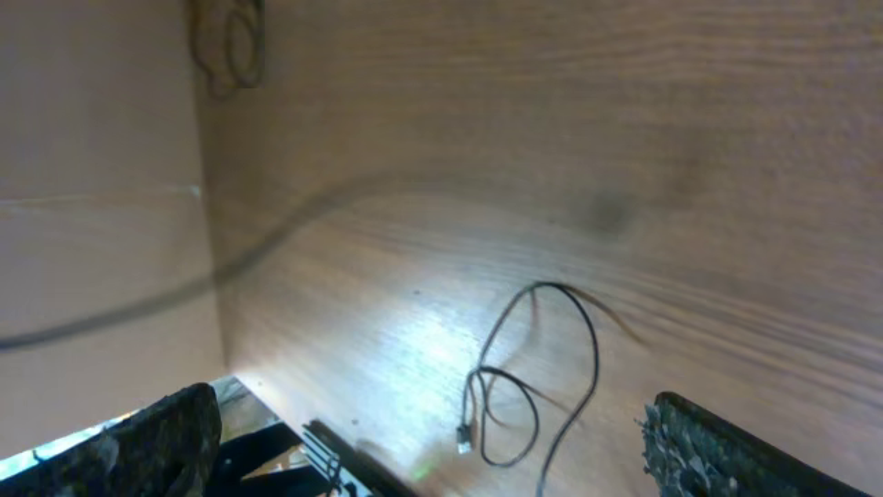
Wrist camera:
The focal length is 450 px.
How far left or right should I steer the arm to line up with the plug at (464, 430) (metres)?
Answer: Something like 0.026 m right.
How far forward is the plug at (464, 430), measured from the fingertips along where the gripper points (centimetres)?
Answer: Around 27.1 cm forward.
